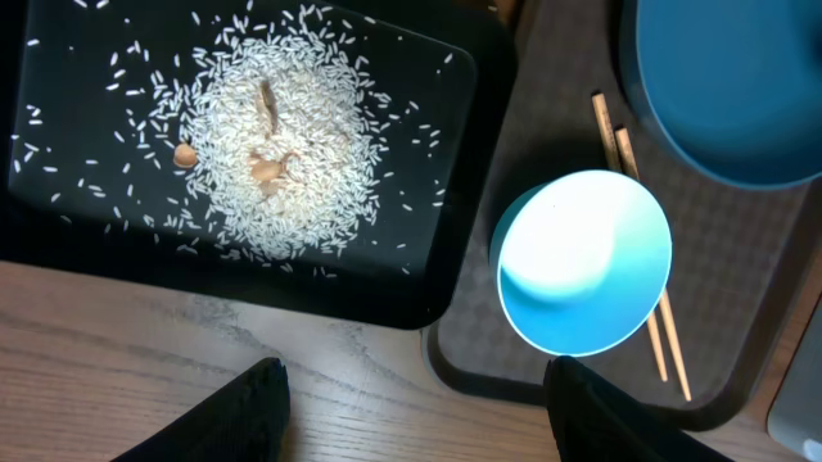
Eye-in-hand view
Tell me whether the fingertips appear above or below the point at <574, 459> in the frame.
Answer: Above
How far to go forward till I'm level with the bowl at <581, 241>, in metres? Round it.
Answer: About 0.20 m
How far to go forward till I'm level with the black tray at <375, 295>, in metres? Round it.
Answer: About 0.16 m
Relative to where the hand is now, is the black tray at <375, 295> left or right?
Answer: Left
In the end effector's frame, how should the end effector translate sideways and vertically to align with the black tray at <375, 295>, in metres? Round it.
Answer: 0.03 m to the left, then 0.09 m down
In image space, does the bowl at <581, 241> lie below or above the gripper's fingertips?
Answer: Above
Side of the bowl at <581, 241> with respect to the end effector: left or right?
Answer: Right
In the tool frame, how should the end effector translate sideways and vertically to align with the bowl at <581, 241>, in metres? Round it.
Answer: 0.12 m to the right, then 0.07 m down
